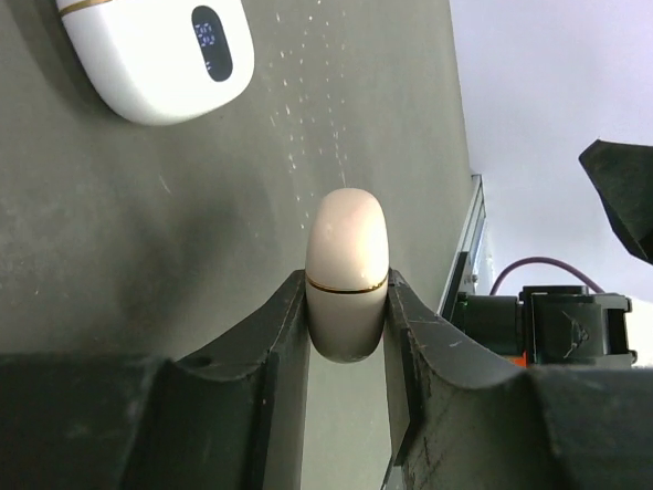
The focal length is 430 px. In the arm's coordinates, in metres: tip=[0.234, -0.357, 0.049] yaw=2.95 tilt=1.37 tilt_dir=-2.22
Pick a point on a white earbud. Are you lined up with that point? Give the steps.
White earbud: at (349, 251)
Spot straight below the gripper: (255, 284)
Offset right in the picture ≈ -0.034 m (measured in the arm's xy plane; from this camera angle, the point appears right of the landing spot)
Offset up in the picture ≈ 0.005 m
Picture right, in the arm's axes = (cos(yaw), sin(yaw)) = (cos(2.95), sin(2.95)) = (-0.982, 0.190)
Picture up, in the arm's axes = (-sin(yaw), cos(yaw)) = (-0.190, -0.982)
Move = offset right × picture right + offset up × picture up = -0.034 × (-0.982, 0.190) + 0.005 × (-0.190, -0.982) = (0.032, -0.011) m
Goal = tip + move = (0.234, -0.357) + (0.032, -0.011) = (0.266, -0.368) m
Distance to move = √(0.032² + (-0.011)²) = 0.034 m
Lined up (within 0.02 m)? 0.034 ≥ 0.02, so no
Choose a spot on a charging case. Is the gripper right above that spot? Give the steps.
Charging case: at (157, 28)
Spot straight below the gripper: (255, 284)
Offset right in the picture ≈ -0.076 m
Offset up in the picture ≈ 0.054 m
Picture right, in the arm's axes = (cos(yaw), sin(yaw)) = (cos(2.95), sin(2.95)) = (-0.982, 0.190)
Picture up, in the arm's axes = (-sin(yaw), cos(yaw)) = (-0.190, -0.982)
Move = offset right × picture right + offset up × picture up = -0.076 × (-0.982, 0.190) + 0.054 × (-0.190, -0.982) = (0.064, -0.067) m
Goal = tip + move = (0.234, -0.357) + (0.064, -0.067) = (0.298, -0.424) m
Distance to move = √(0.064² + (-0.067)²) = 0.093 m
Lined up (within 0.02 m)? 0.093 ≥ 0.02, so no
